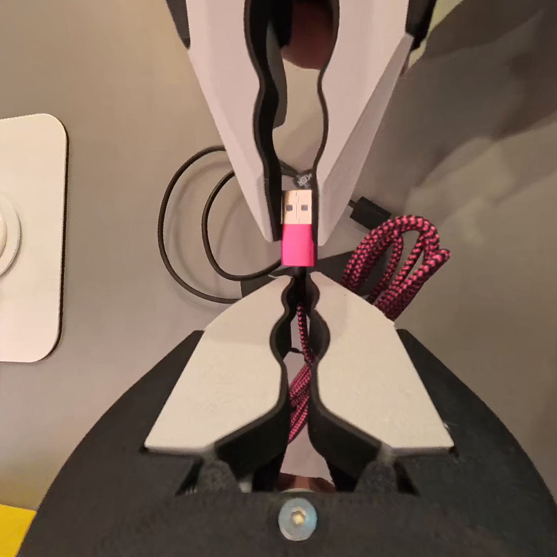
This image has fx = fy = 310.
> I need to know which of the point at [438, 348] and the point at [146, 359] is farther from the camera. Answer in a sentence.
Out of the point at [438, 348] and the point at [146, 359], the one further from the camera is the point at [146, 359].
> I need to know which of the point at [314, 516] and the point at [9, 391] is farther from the camera. Answer in a sentence.
Out of the point at [314, 516] and the point at [9, 391], the one further from the camera is the point at [9, 391].
> I need to know which of the point at [54, 113] and the point at [347, 75] is farther from the camera. Answer in a sentence.
Out of the point at [54, 113] and the point at [347, 75], the one further from the camera is the point at [54, 113].
